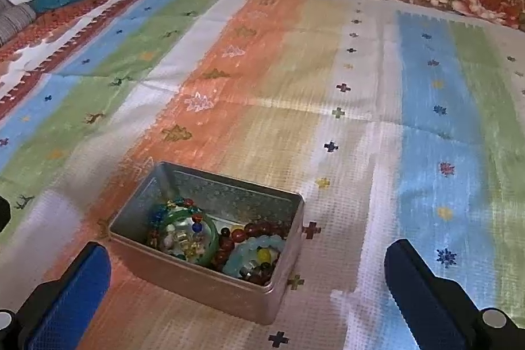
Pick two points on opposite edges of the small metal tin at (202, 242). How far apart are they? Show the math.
Real span ≈ 10.9 cm
Opposite edges: (184, 296), (226, 177)
Span in pixels = √((226 − 184)² + (296 − 177)²) = 126 px
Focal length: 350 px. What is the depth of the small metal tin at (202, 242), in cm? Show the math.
Depth = focal length × real span ÷ span in pixels = 350 × 10.9 ÷ 126 = 30.3 cm
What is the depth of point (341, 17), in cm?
64.9
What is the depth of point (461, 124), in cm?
42.3
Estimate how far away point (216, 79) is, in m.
0.520
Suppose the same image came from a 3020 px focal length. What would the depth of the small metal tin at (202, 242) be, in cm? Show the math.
Depth = focal length × real span ÷ span in pixels = 3020 × 10.9 ÷ 126 = 261.3 cm
